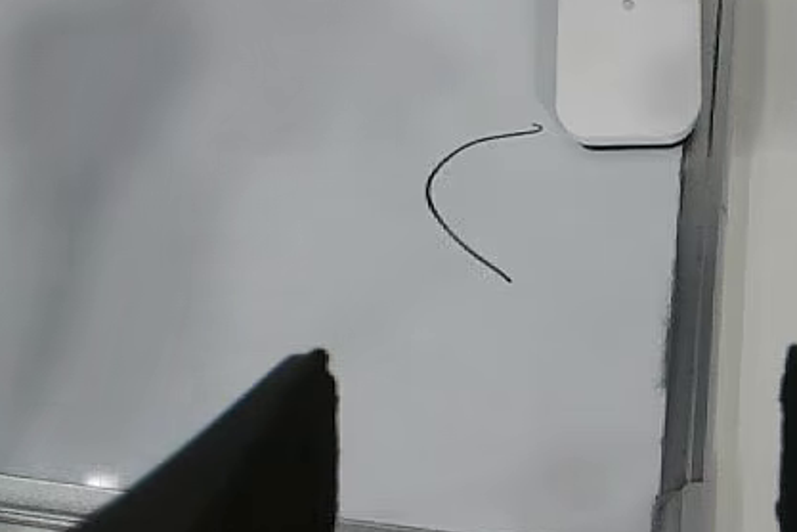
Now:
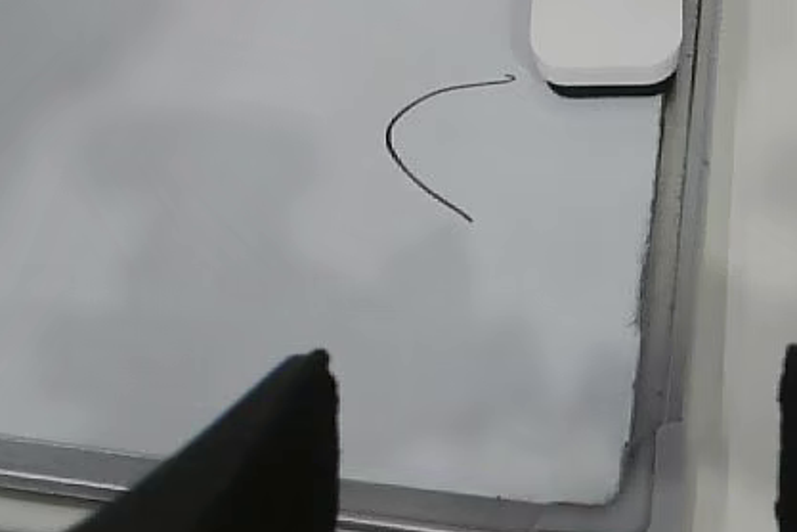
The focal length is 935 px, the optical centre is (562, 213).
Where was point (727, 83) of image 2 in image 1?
[742, 122]
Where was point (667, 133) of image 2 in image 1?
[688, 186]
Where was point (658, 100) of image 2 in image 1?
[678, 152]
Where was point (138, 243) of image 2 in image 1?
[216, 307]
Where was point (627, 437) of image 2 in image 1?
[657, 491]
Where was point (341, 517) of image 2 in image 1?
out of view
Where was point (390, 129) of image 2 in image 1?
[430, 184]
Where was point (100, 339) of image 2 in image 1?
[198, 402]
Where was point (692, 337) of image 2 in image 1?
[711, 388]
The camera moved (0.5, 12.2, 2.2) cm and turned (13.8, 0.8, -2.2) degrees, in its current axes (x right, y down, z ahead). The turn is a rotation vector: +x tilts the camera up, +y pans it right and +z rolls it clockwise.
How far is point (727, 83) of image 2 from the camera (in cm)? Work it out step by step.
Same point in image 1: (742, 122)
Lens distortion: small
Without the rotation = (742, 122) rotated by (-13.8, -0.8, 2.2) degrees = (729, 355)
Shift in y = 355 - 83 = 272 px
Pixels from centre = 355 - 213 = 142 px
Depth = (focal length * move down - pixels from centre * move ahead) / shift = (935 * 12.2 - 142 * 2.2) / 272 = (11407 - 312.4) / 272 = 11094.6 / 272 = 40.8 cm
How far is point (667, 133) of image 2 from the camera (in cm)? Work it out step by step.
Same point in image 1: (688, 186)
Lens distortion: small
Without the rotation = (688, 186) rotated by (-13.8, -0.8, 2.2) degrees = (674, 419)
Shift in y = 419 - 133 = 286 px
Pixels from centre = 419 - 213 = 206 px
Depth = (focal length * move down - pixels from centre * move ahead) / shift = (935 * 12.2 - 206 * 2.2) / 286 = (11407 - 453.2) / 286 = 10953.8 / 286 = 38.3 cm
